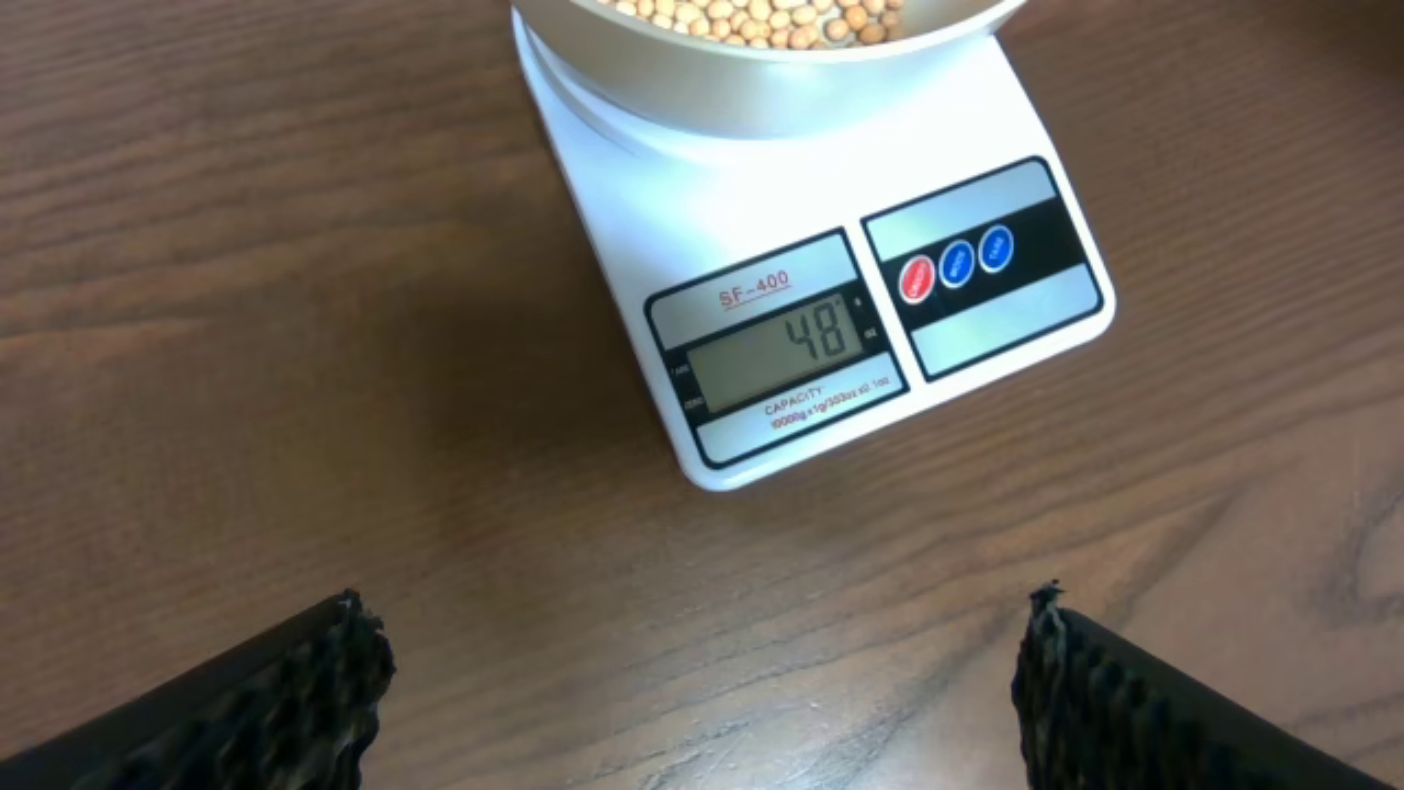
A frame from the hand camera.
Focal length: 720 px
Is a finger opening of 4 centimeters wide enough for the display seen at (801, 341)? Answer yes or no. Yes.
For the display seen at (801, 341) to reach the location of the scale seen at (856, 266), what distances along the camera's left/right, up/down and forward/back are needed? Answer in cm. Right 2 centimeters, then up 2 centimeters, then forward 0 centimeters.
